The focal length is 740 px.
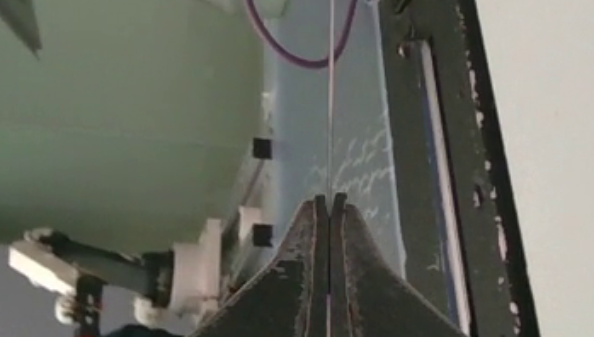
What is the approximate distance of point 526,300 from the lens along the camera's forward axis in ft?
1.173

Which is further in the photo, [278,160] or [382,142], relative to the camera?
[278,160]

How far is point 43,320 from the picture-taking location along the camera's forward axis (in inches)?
83.21

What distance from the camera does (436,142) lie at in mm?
467

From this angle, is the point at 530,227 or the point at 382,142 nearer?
the point at 530,227

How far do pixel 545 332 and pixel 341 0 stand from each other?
45.3 centimetres

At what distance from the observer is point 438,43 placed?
1.570 feet

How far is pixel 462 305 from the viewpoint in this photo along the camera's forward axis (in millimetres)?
413

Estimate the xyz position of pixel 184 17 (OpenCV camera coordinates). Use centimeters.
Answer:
(-23.5, -31.9, 154.9)

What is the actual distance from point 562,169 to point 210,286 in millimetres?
848

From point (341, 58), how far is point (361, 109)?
90mm

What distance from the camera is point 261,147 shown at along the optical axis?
3.190 feet

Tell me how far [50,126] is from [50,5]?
39.1 cm

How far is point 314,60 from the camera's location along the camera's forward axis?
0.773 meters

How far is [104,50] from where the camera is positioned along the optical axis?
5.313ft

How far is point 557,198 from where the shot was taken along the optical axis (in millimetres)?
336

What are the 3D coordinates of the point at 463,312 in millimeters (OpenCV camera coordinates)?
(94, 80, 412)

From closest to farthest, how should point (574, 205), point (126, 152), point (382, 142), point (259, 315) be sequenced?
point (259, 315) < point (574, 205) < point (382, 142) < point (126, 152)

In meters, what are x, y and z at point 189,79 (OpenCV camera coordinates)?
(-0.244, -0.207, 1.700)

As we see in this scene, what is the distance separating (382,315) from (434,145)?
0.392m

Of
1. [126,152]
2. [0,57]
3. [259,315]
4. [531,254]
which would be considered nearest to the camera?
[259,315]

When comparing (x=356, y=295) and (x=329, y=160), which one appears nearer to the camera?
(x=356, y=295)

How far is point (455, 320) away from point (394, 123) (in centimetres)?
16.9
